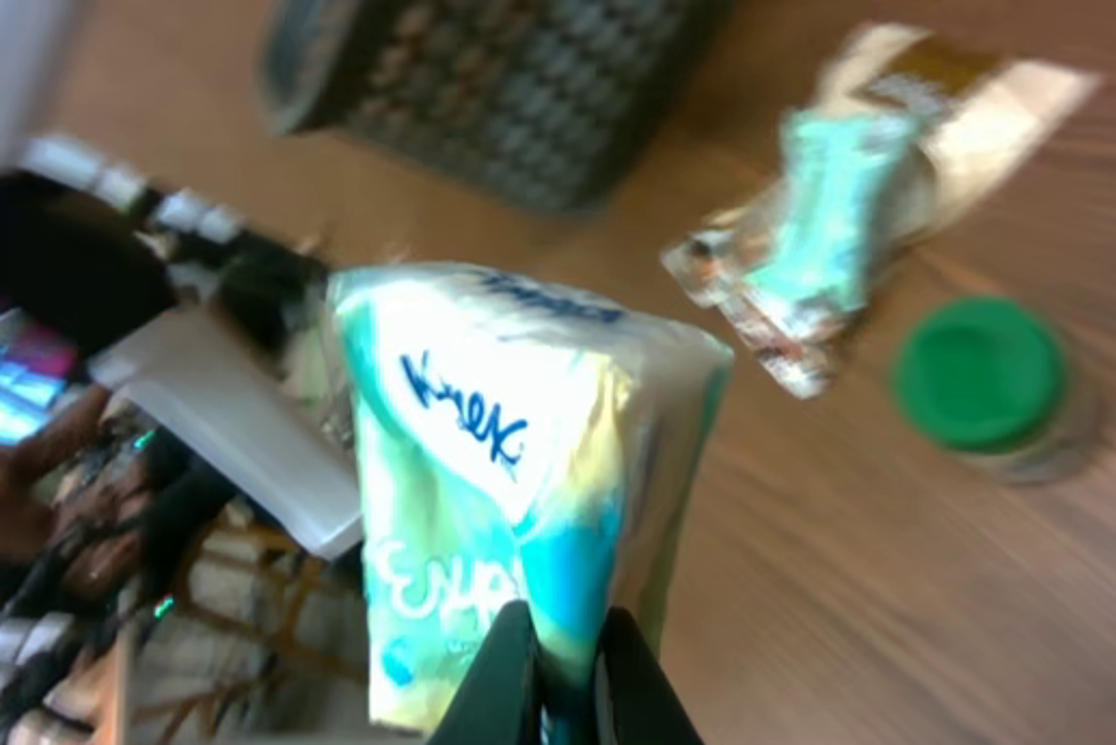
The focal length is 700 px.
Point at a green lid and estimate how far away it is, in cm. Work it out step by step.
Location: (981, 363)
Edges: (925, 433), (1038, 320)
Apparent size = sqrt((1038 - 925)^2 + (433 - 320)^2) = 160 px
Actual size ≈ 6.2 cm
Distance = focal length * actual size / apparent size = 700 * 6.2 / 160 = 27.1 cm
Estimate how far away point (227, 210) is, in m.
0.863
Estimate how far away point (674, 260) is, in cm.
50.1
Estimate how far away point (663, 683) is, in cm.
7.1
